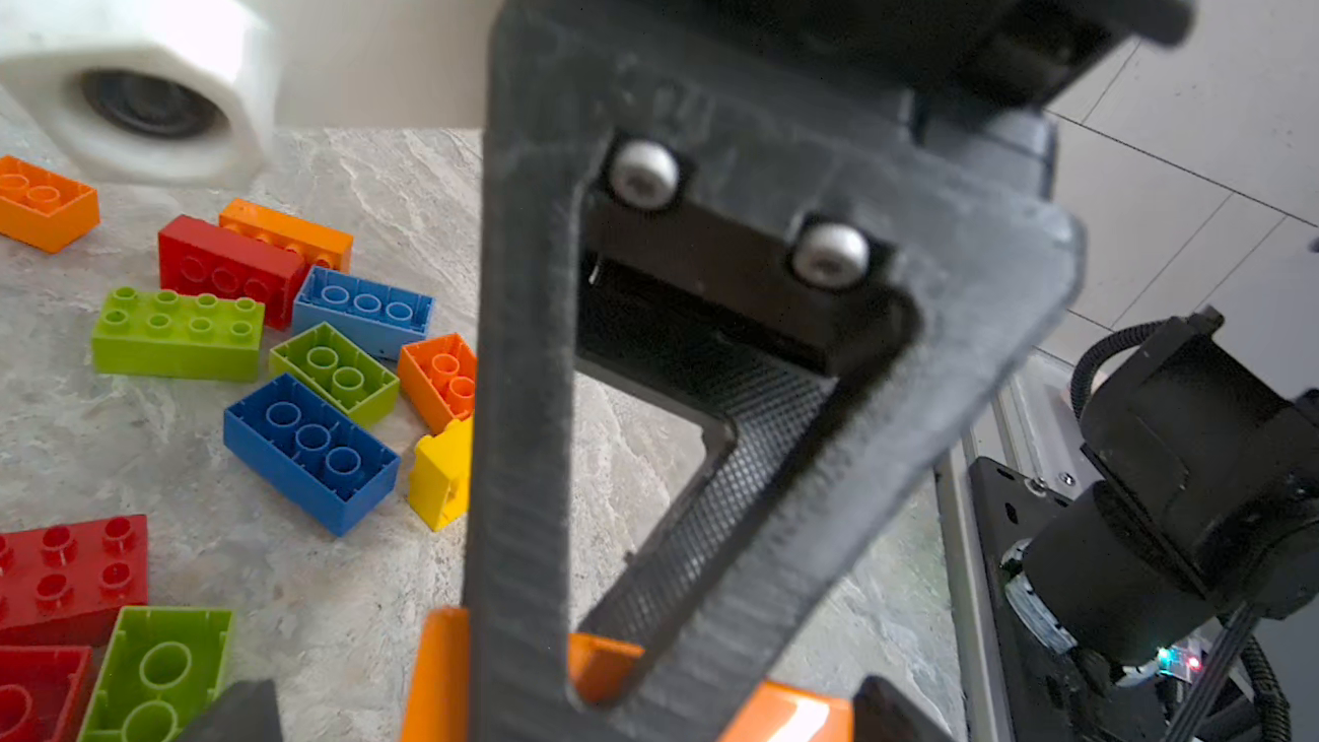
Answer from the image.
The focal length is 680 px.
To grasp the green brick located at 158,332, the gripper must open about 3.5 cm.
